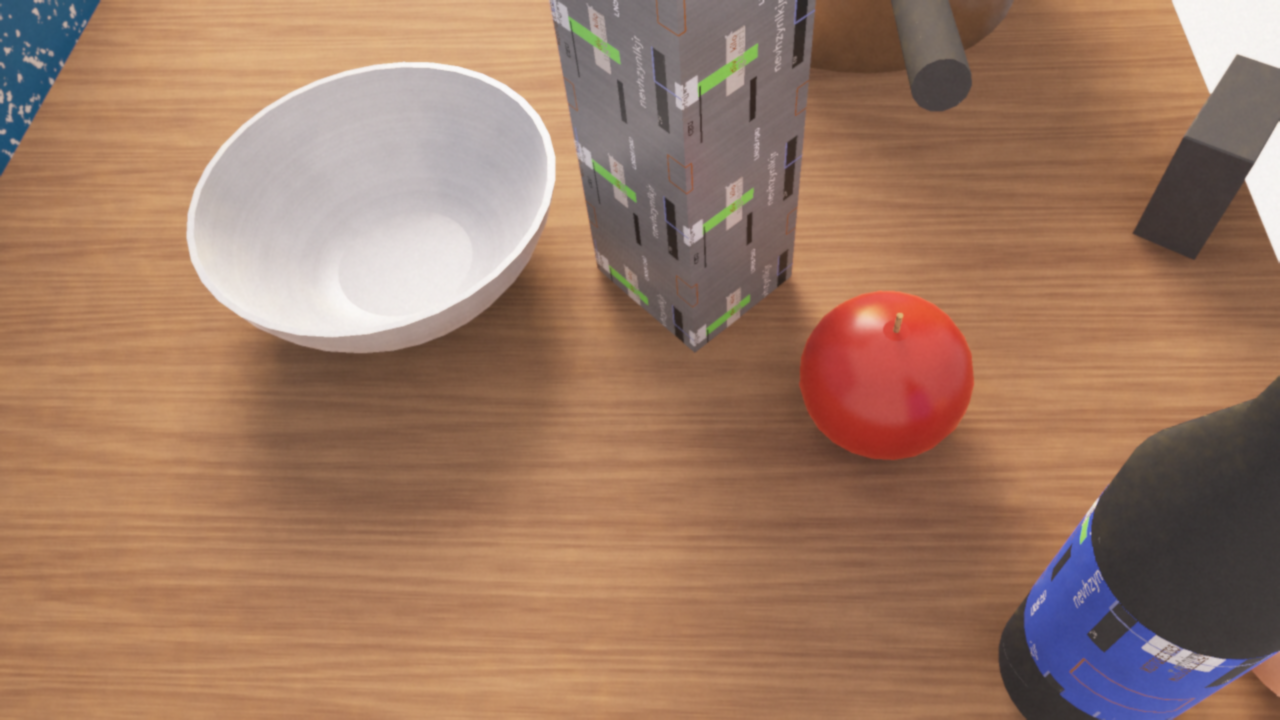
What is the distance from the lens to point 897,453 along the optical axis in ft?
1.284

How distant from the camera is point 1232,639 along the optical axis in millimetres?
245

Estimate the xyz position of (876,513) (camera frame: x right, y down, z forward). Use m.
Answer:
(0.101, 0.065, 0.410)

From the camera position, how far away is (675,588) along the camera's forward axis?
39.8 centimetres

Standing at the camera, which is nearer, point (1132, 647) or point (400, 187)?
point (1132, 647)

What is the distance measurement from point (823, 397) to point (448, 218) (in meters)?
0.237

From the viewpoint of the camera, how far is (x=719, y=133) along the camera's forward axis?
1.181 ft

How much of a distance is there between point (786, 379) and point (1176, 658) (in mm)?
214

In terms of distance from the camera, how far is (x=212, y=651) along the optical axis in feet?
1.307

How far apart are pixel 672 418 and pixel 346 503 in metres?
0.152

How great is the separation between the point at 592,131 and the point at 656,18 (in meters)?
0.093

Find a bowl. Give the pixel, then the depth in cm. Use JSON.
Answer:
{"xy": [374, 207], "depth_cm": 52.4}

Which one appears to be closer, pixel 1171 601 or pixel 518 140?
pixel 1171 601

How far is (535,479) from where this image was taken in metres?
0.431

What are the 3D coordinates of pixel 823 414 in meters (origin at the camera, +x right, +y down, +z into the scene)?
(0.075, 0.022, 0.395)

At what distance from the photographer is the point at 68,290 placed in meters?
0.515

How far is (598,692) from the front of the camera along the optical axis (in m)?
0.377

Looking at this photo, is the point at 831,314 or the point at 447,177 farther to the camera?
the point at 447,177
